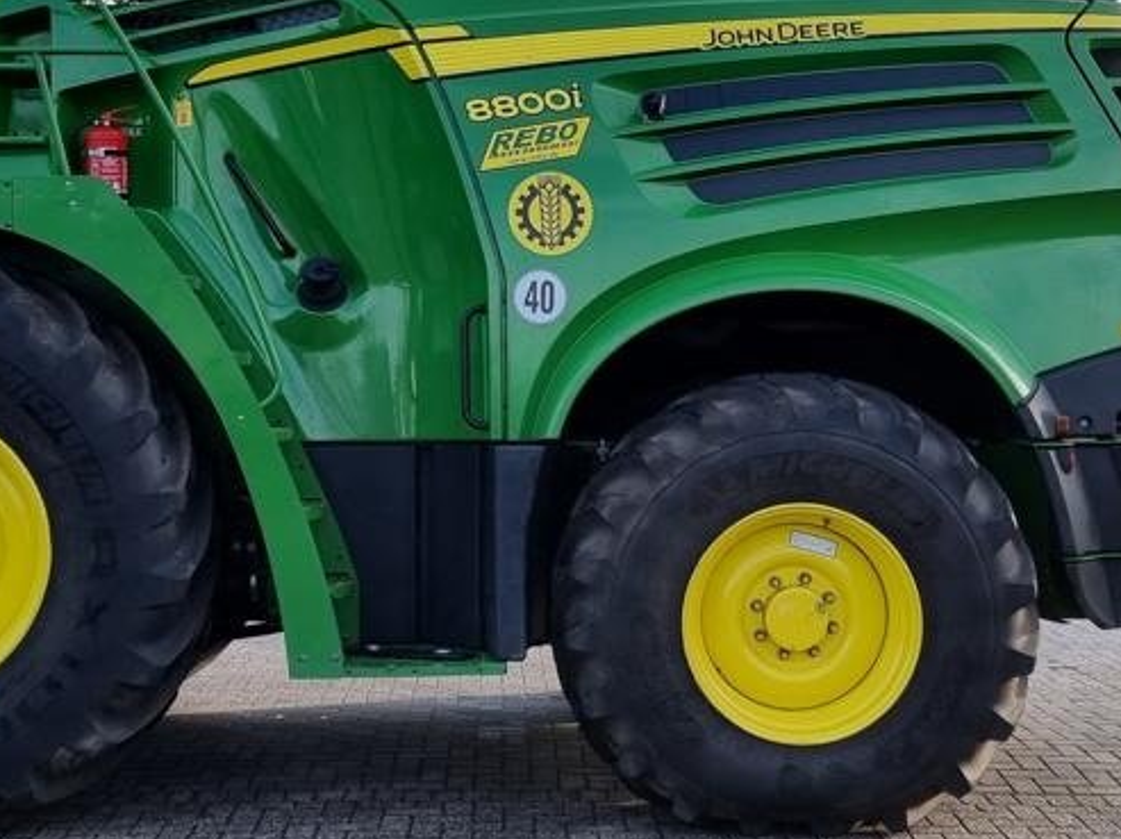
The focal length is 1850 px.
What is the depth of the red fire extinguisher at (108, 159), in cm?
482.4
